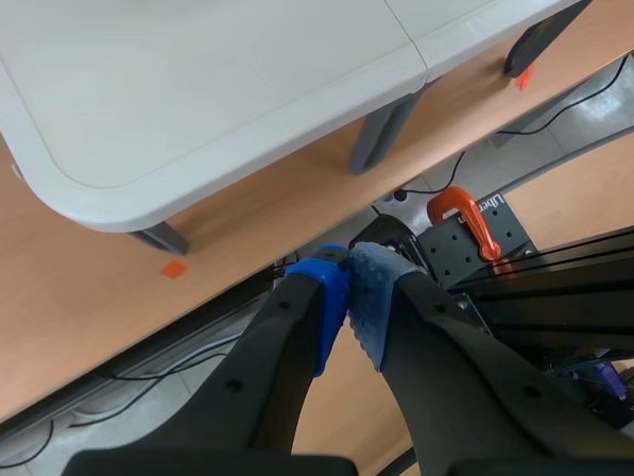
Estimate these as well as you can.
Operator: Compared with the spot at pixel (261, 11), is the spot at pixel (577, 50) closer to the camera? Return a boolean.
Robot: false
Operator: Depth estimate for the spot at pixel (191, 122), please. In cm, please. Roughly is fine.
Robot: 28
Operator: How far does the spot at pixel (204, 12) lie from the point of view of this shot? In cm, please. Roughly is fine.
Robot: 29
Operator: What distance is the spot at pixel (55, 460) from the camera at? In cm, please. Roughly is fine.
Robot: 111
